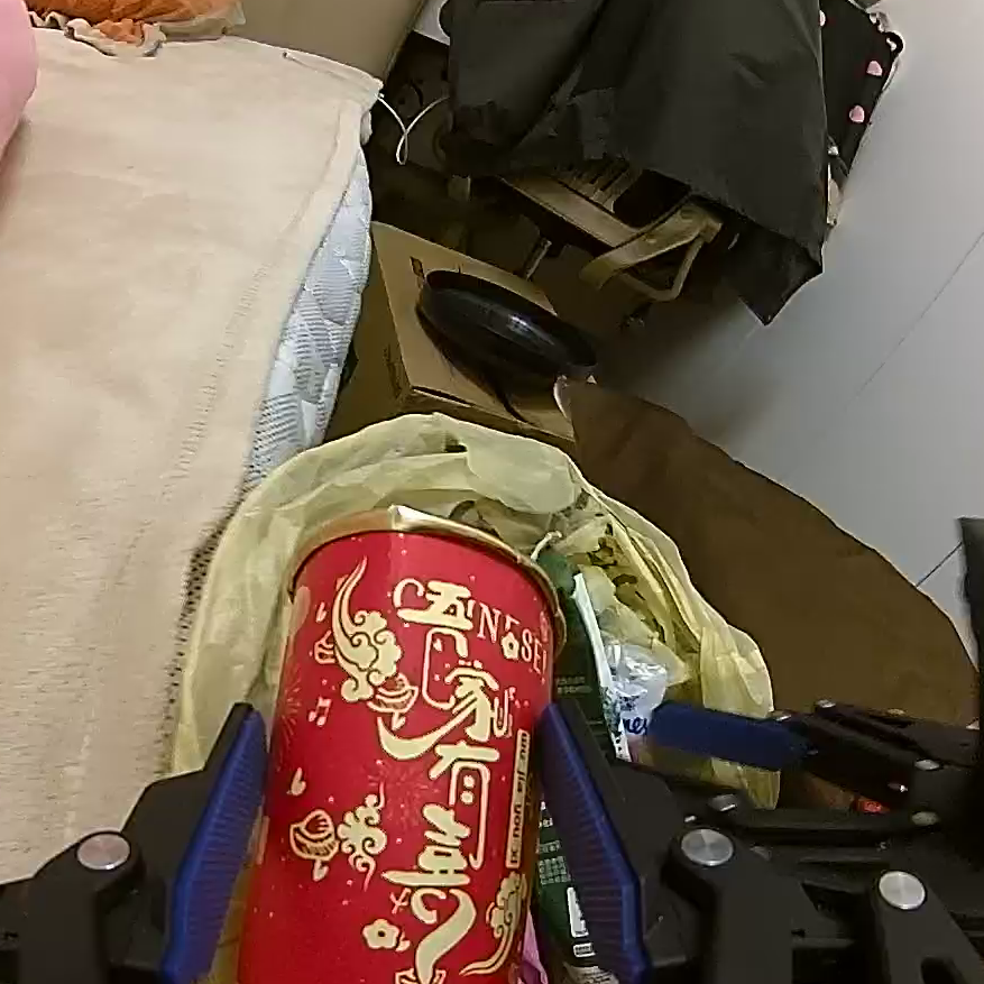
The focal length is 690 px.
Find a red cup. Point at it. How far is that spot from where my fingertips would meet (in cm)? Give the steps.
Where the fingertips would meet: at (396, 733), depth ≈ 13.1 cm
Red cup: at (406, 792), depth ≈ 9.8 cm
Ahead = object depth − fingertip depth = 9.8 − 13.1 = -3.3 cm
Right of the fingertips ≈ 0.2 cm
Down from the fingertips ≈ 0.1 cm
Distance = √(ahead² + right² + down²) = √((-3.3)² + 0.2² + 0.1²) = 3.3 cm
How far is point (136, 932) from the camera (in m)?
0.066
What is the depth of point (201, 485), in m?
0.208
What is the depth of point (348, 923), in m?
0.091
